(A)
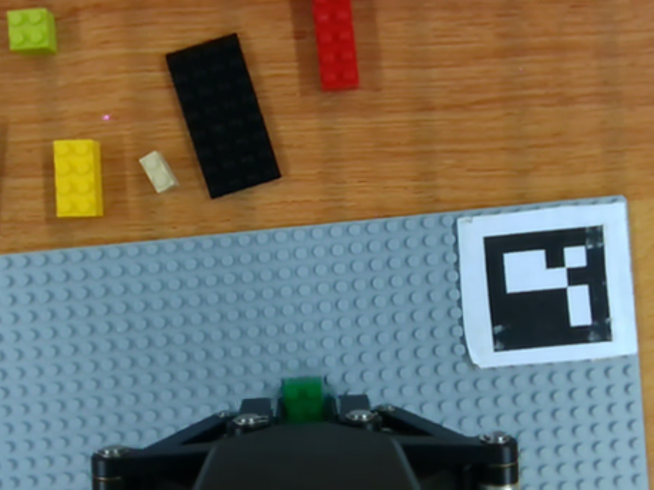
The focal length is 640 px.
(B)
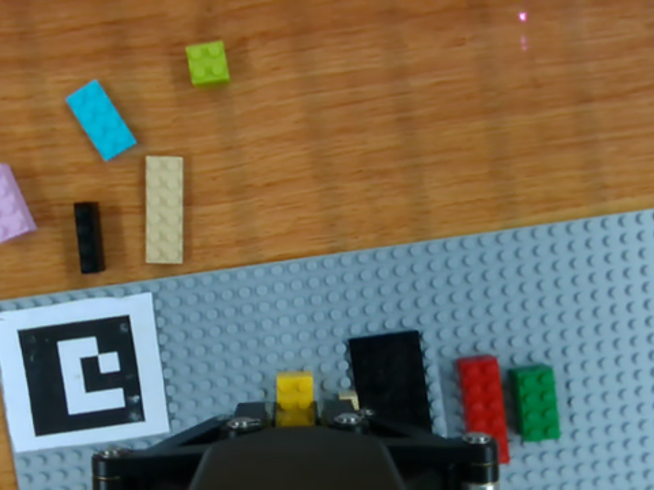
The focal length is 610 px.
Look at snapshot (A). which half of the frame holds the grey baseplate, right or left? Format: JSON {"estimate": "left"}
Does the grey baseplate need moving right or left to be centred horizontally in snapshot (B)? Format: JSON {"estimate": "left"}
